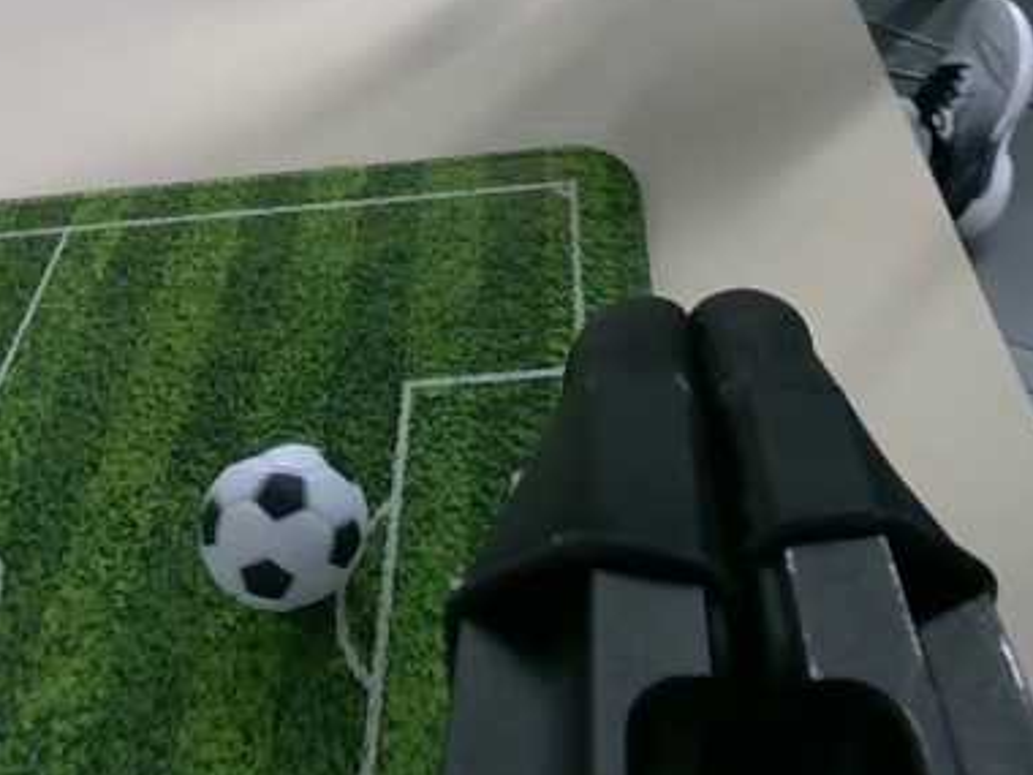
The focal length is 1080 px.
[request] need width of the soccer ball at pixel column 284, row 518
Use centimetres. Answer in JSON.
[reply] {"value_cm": 2.4}
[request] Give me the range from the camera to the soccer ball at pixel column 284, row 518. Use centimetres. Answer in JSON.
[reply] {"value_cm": 15.3}
